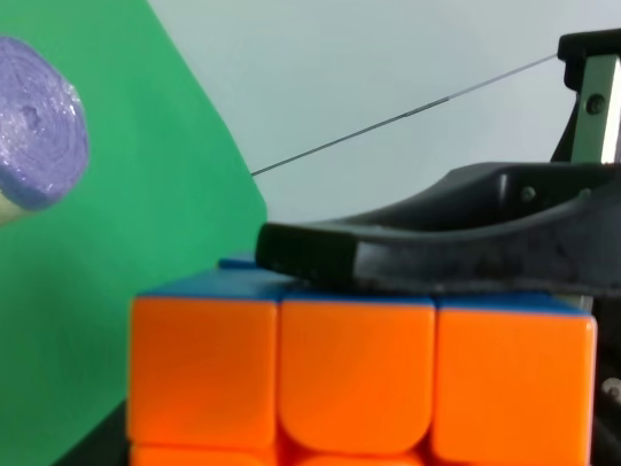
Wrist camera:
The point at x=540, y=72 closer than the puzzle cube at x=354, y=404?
No
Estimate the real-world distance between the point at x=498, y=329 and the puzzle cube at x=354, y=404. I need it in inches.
Best guess: 0.7 in.
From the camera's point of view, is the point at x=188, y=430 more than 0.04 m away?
Yes
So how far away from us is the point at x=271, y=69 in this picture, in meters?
0.690 m from the camera.
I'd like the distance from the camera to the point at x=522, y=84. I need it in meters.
0.673 m, roughly.
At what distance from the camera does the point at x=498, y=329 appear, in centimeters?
I'd say 7.6 cm.
